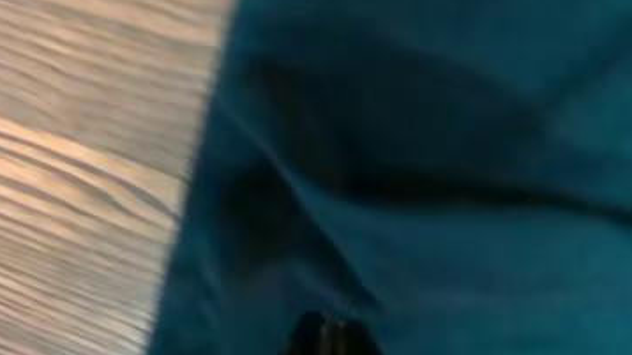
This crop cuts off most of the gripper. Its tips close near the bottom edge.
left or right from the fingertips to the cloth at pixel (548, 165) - Right.
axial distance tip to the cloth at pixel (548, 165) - 71 mm.
